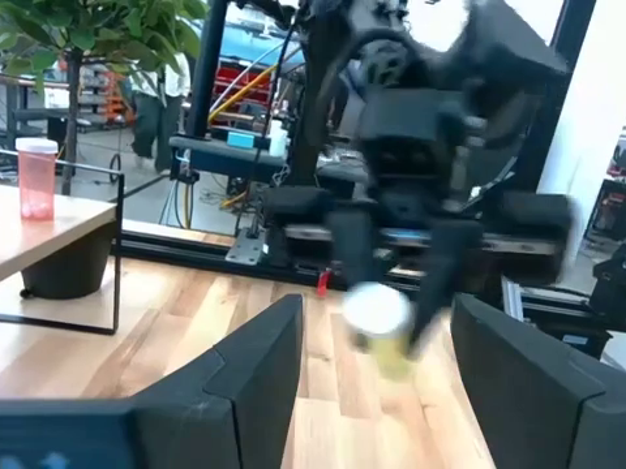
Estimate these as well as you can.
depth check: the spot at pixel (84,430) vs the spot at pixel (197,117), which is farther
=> The spot at pixel (197,117)
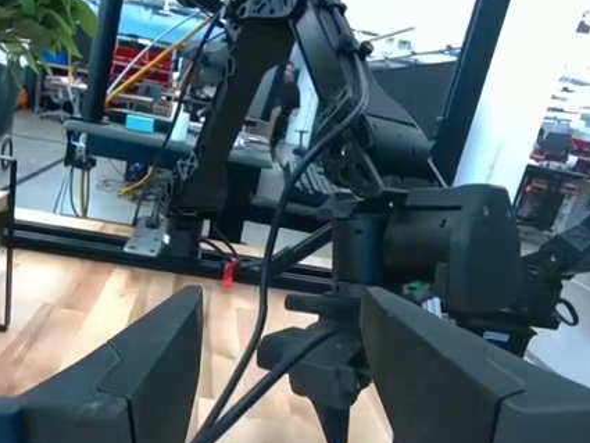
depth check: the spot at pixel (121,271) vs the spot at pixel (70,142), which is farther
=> The spot at pixel (70,142)
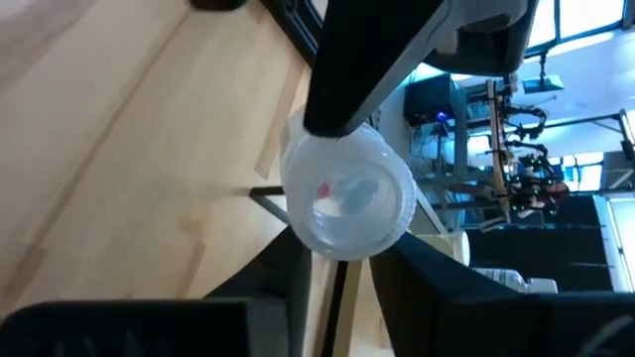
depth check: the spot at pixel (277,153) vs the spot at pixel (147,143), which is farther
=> The spot at pixel (277,153)
